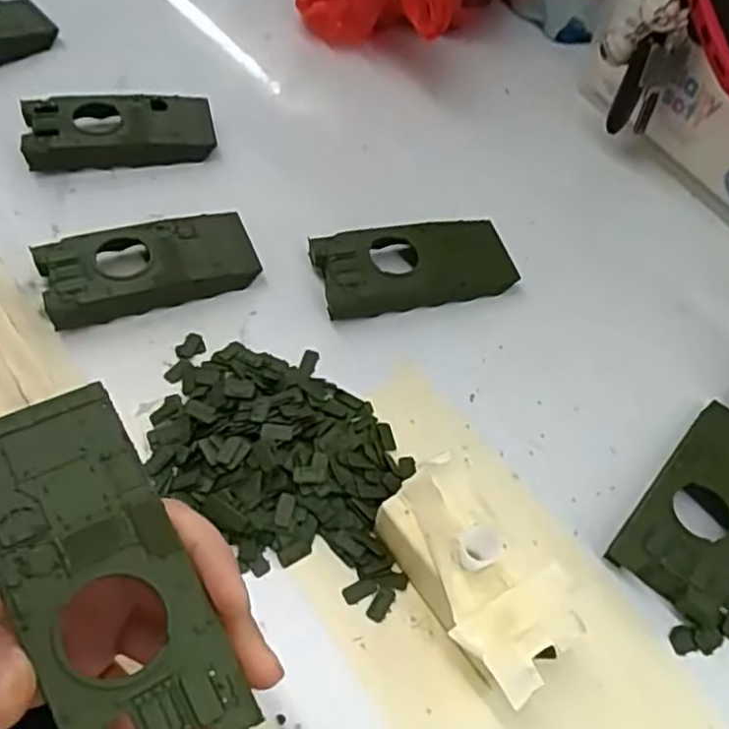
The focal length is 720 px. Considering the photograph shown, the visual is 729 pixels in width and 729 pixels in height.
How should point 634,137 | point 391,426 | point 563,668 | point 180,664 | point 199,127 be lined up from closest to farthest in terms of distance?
point 180,664 → point 563,668 → point 391,426 → point 199,127 → point 634,137

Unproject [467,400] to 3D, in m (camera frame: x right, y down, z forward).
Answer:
(0.051, 0.018, 0.352)

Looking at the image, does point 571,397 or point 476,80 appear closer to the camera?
point 571,397

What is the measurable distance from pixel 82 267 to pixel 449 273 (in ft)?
0.602

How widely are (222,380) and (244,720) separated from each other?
0.178 metres

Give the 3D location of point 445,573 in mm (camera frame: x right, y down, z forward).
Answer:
(30, 79, 270)

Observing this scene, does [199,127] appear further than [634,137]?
No

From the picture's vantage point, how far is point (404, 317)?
377 mm

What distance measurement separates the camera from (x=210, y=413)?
0.325m

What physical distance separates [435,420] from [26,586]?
0.203 meters

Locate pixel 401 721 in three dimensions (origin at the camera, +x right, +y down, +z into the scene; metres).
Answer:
(0.014, 0.134, 0.268)

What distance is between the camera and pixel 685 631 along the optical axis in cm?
29.3

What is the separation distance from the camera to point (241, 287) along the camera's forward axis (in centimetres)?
37.9

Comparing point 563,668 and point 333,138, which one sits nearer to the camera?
point 563,668

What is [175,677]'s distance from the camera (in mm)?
187

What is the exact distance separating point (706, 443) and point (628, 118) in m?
0.224

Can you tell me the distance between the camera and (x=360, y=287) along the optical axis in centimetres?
36.4

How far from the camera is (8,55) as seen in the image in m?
0.474

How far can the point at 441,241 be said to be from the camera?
387 millimetres

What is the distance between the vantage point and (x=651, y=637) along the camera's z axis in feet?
0.962

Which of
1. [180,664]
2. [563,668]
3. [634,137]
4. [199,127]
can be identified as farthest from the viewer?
[634,137]

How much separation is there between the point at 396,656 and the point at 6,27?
452 millimetres

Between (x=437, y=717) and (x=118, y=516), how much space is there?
151mm
